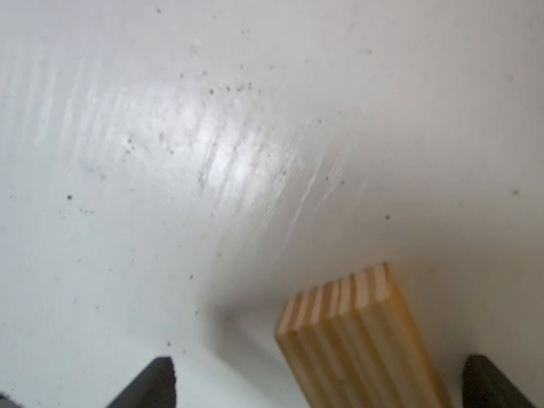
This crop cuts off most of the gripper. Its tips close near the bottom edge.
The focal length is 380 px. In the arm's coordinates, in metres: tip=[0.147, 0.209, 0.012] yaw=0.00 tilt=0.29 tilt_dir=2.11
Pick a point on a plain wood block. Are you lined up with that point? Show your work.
Plain wood block: pixel (374, 379)
Where the gripper would land: (317, 382)
Offset right in the picture ≈ 0.014 m
Offset up in the picture ≈ 0.007 m
Picture right, in the arm's axes = (cos(yaw), sin(yaw)) = (cos(0.00), sin(0.00)) = (1.000, 0.000)
Picture up, in the arm's axes = (-sin(yaw), cos(yaw)) = (0.000, 1.000)
Move = offset right × picture right + offset up × picture up = 0.014 × (1.000, 0.000) + 0.007 × (0.000, 1.000) = (0.014, 0.007) m
Target = tip + move = (0.147, 0.209) + (0.014, 0.007) = (0.161, 0.216) m
Distance to move = √(0.014² + 0.007²) = 0.016 m
Lined up (within 0.02 m)? 0.016 < 0.02, so yes
